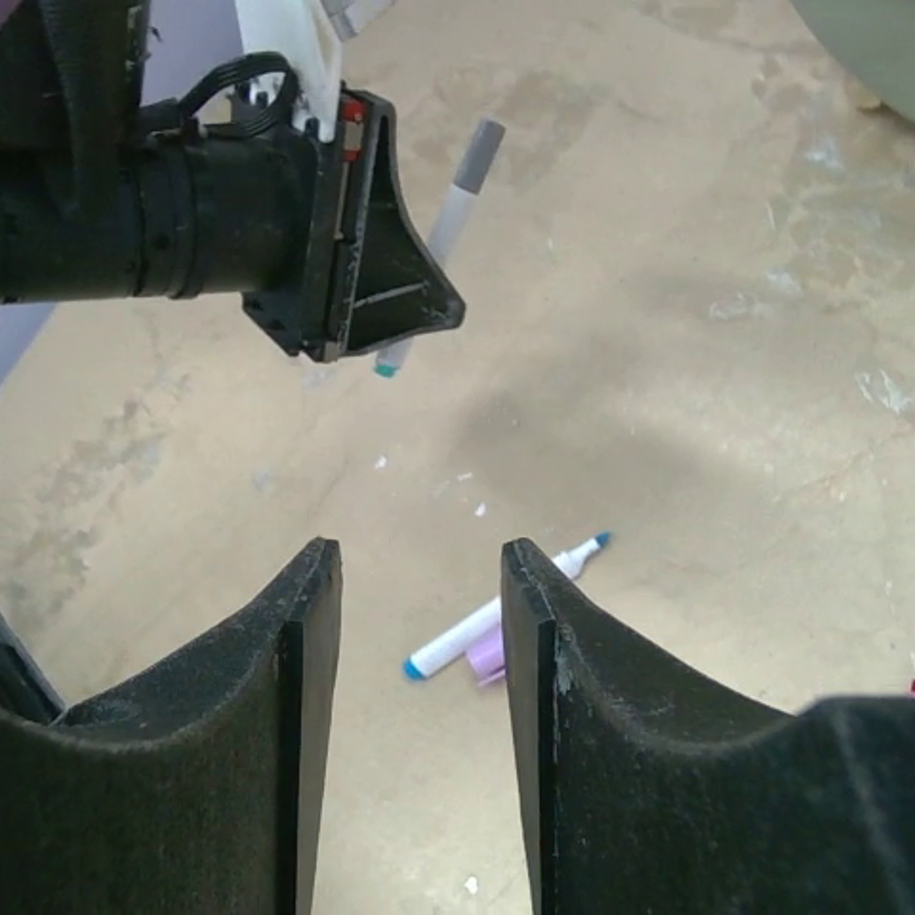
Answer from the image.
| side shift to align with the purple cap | 2.5 cm right |
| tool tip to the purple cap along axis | 7.6 cm |
